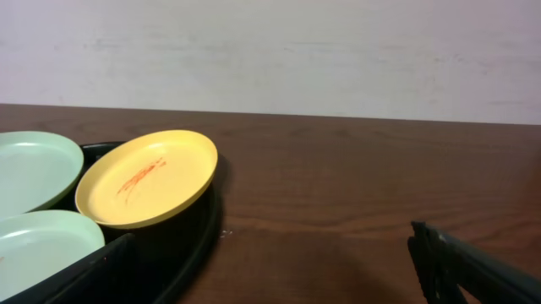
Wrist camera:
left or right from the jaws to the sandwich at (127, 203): no sandwich in view
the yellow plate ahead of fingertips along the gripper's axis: 25.5 cm
